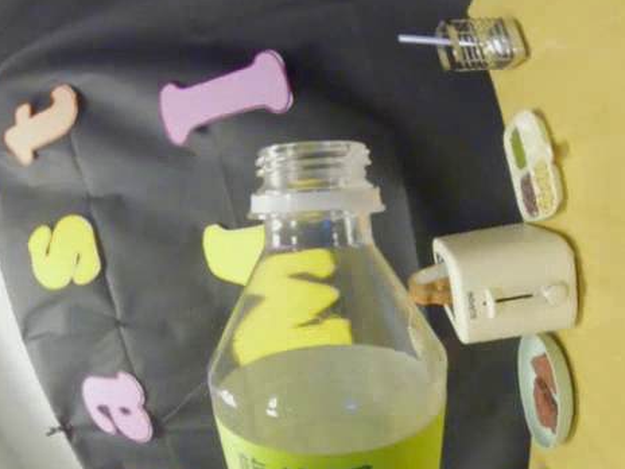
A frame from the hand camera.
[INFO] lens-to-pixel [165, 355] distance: 0.91 m
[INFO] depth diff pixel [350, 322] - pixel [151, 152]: -0.79 m
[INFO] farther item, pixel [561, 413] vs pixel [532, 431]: pixel [532, 431]
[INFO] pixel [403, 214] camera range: 0.77 m
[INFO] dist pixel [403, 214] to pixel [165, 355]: 0.62 m
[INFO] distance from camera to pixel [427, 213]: 0.76 m
